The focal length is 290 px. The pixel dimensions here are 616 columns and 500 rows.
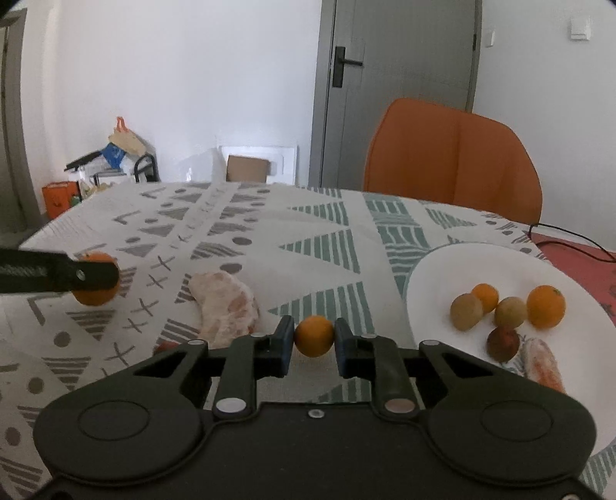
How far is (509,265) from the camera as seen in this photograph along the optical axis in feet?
0.732

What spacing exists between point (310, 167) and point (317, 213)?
4.404 ft

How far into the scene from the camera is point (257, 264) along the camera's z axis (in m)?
0.245

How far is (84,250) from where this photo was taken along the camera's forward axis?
24.4cm

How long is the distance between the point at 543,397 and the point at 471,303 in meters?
0.148

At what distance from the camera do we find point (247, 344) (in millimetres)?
90

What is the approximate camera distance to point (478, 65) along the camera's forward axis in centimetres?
117.3

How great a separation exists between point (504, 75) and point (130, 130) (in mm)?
2210

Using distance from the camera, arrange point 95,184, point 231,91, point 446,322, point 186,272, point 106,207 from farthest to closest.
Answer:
1. point 95,184
2. point 231,91
3. point 106,207
4. point 186,272
5. point 446,322

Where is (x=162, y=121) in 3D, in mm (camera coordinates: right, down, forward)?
(-965, -829, 1471)

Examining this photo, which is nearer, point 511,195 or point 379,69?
point 511,195

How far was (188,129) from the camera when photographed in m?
1.502

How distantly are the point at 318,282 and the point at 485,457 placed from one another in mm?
198

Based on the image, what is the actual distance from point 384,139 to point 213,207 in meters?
0.401

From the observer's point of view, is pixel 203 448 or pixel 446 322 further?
pixel 446 322

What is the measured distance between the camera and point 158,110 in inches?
56.33

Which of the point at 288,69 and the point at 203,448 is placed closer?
the point at 203,448

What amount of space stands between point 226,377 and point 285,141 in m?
1.622

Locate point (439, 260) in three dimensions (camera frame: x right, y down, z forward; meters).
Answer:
(0.098, 0.005, 0.213)

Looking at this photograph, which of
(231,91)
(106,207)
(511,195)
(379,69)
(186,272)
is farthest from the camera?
(231,91)

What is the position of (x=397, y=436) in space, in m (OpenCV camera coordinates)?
(0.016, 0.036, 0.046)

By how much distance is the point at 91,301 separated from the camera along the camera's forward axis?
6.11 inches

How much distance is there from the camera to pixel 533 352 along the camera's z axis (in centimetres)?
14.9
